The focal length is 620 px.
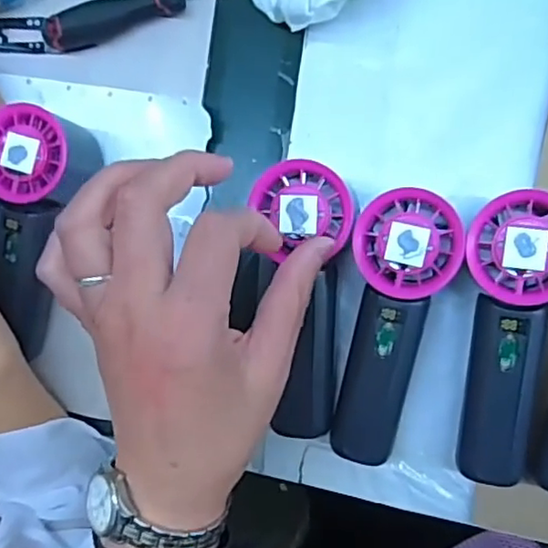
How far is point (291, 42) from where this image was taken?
15.13 inches

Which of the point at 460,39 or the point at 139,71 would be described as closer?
the point at 460,39

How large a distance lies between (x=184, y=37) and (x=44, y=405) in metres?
0.25

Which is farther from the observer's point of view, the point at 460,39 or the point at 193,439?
the point at 460,39

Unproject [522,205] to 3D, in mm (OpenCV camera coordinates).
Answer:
(126, -34, 308)

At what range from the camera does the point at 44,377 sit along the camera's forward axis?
42.4 cm

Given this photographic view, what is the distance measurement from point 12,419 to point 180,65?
9.60 inches

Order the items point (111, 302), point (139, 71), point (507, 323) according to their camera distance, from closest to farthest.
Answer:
point (111, 302), point (507, 323), point (139, 71)

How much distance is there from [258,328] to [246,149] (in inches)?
6.12

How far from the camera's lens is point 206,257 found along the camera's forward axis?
24.4cm

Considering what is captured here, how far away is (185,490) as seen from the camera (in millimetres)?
262

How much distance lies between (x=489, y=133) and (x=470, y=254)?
0.290 feet

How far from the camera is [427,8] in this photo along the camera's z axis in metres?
0.36

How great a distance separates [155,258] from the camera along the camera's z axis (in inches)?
9.81

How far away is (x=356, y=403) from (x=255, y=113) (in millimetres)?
189

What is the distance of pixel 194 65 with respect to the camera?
0.40 m

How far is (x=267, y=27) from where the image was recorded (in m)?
0.39

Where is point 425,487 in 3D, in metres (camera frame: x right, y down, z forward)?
(0.092, 0.130, 0.367)

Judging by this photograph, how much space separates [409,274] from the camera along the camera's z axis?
32.3 centimetres

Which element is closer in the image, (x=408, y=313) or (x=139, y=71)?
(x=408, y=313)

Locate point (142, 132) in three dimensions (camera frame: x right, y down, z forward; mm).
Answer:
(-82, -89, 398)

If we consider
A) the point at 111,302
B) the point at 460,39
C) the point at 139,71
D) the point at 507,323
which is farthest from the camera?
the point at 139,71

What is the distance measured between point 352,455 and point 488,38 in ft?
0.83
